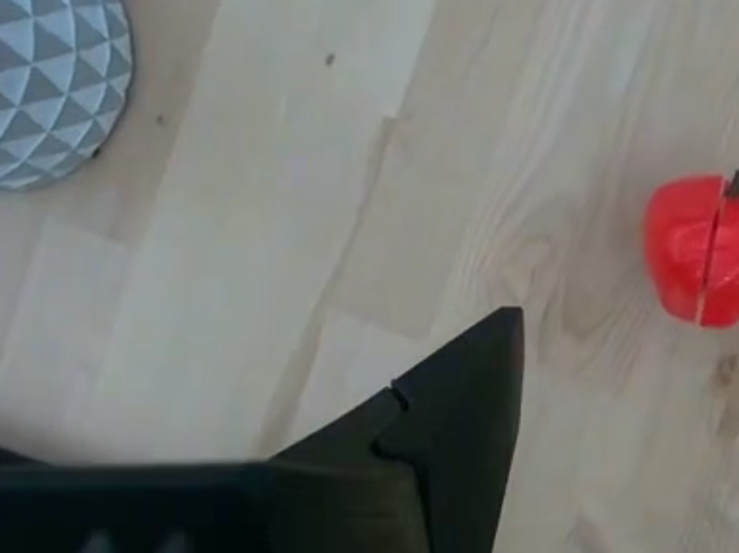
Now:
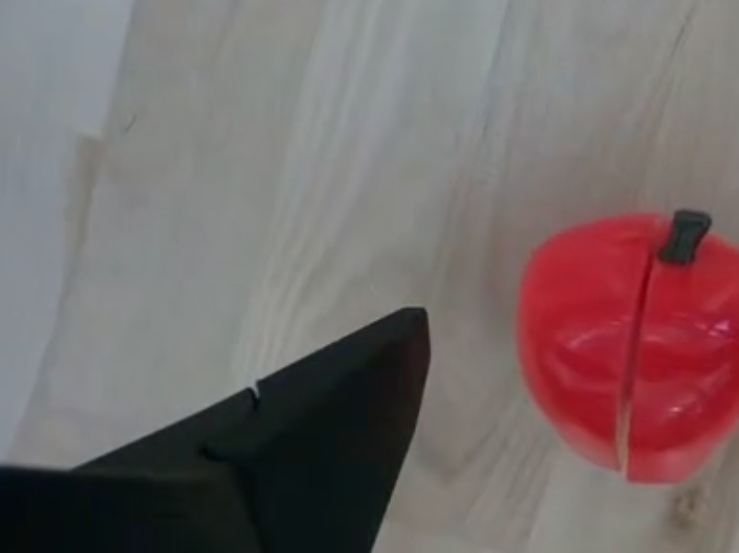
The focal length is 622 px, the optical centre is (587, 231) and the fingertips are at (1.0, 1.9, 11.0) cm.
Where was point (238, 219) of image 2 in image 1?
[468, 172]
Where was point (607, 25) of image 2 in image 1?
[698, 68]
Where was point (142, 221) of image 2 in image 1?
[412, 170]
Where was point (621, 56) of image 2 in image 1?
[705, 85]
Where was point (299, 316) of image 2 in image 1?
[498, 235]
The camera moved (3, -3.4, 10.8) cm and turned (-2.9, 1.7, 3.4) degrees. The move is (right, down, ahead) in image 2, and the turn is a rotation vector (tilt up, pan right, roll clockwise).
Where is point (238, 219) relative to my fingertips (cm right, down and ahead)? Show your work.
Same point in image 1: (468, 172)
Lens distortion: small
Without the rotation = (468, 172) rotated by (2.9, -1.7, -3.4) degrees = (444, 147)
Disparity in x = 444 - 238 = 206 px
Pixels from centre = 444 - 587 = -143 px
Depth = (focal length * move right - pixels from centre * move ahead) / disparity = (622 * 3 - (-143) * 10.8) / 206 = (1866 - (-1544.4)) / 206 = 3410.4 / 206 = 16.6 cm
Right of the camera = (x - centre x) * depth / focal length = (238 - 587) * 16.6 / 622 = -9.3 cm
Down from the camera = (y - centre y) * depth / focal length = (219 - 231) * 16.6 / 622 = -0.3 cm
From the fingertips = (right, down, depth) - fingertips = (-9.3, -0.3, 16.6) - (1.0, 1.9, 11.0) = (-10.3, -2.2, 5.6) cm
Between the fingers? no
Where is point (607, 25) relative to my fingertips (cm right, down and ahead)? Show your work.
Same point in image 1: (698, 68)
Lens distortion: small
Without the rotation = (698, 68) rotated by (2.9, -1.7, -3.4) degrees = (670, 29)
Disparity in x = 670 - 607 = 63 px
Pixels from centre = 670 - 587 = 83 px
Depth = (focal length * move right - pixels from centre * move ahead) / disparity = (622 * 3 - 83 * 10.8) / 63 = (1866 - 896.4) / 63 = 969.6 / 63 = 15.4 cm
Right of the camera = (x - centre x) * depth / focal length = (607 - 587) * 15.4 / 622 = 0.5 cm
Down from the camera = (y - centre y) * depth / focal length = (25 - 231) * 15.4 / 622 = -5.1 cm
From the fingertips = (right, down, depth) - fingertips = (0.5, -5.1, 15.4) - (1.0, 1.9, 11.0) = (-0.5, -7.0, 4.4) cm
Between the fingers? no
